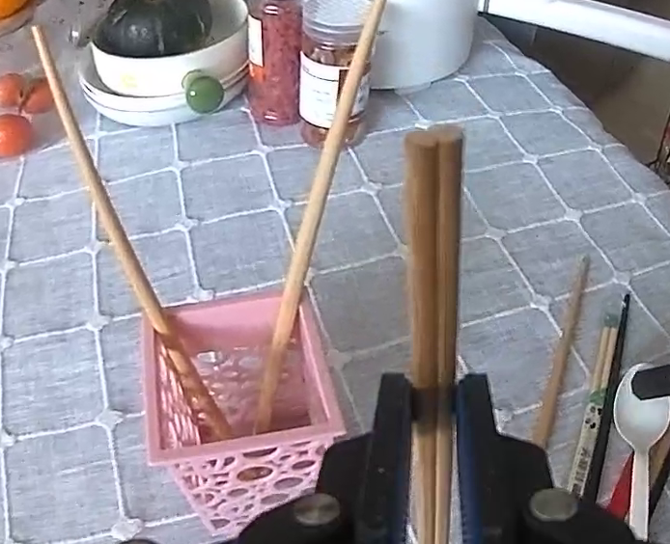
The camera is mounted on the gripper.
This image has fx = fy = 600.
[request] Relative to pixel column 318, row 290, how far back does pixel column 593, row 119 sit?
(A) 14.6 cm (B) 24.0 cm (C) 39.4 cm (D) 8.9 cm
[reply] A
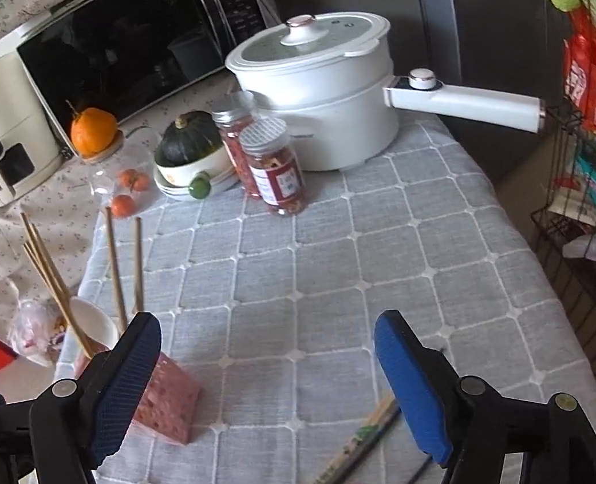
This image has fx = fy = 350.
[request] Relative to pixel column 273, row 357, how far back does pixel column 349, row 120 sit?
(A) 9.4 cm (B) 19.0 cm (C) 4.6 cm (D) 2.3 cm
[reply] A
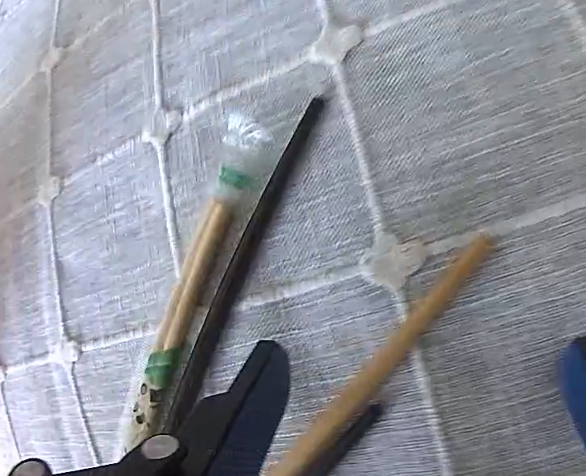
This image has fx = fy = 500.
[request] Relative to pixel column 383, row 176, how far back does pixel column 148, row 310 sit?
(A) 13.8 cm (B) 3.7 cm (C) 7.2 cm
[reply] B
